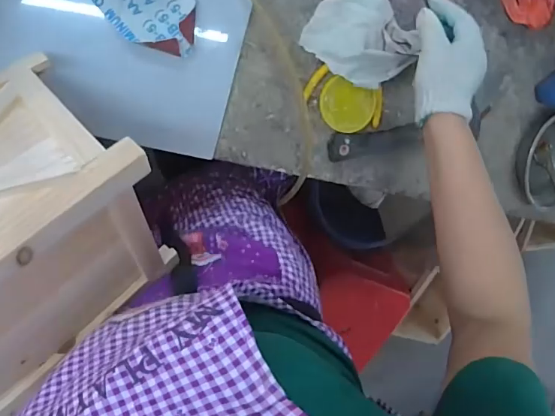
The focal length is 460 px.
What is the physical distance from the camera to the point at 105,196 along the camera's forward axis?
1.109ft

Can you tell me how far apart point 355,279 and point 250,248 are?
60.2 centimetres

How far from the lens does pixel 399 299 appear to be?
112.7cm

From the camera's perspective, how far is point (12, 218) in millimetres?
300

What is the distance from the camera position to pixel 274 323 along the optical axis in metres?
0.390

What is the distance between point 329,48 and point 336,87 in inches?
2.12

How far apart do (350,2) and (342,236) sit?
658 millimetres

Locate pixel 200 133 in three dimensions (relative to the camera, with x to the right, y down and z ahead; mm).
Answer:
(-93, -89, 550)

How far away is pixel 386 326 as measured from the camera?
110.6cm

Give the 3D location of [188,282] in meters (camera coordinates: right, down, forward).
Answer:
(-0.089, 0.077, 0.465)

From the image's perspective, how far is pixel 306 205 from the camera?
105.8cm

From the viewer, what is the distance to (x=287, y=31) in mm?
544

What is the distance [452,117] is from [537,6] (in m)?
0.378

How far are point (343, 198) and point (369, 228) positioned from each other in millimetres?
120

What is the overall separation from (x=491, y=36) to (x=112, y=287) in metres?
0.639

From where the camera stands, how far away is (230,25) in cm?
50.8

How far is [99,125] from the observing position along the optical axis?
50.0 centimetres

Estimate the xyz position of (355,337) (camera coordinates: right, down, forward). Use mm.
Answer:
(184, 302, 1039)
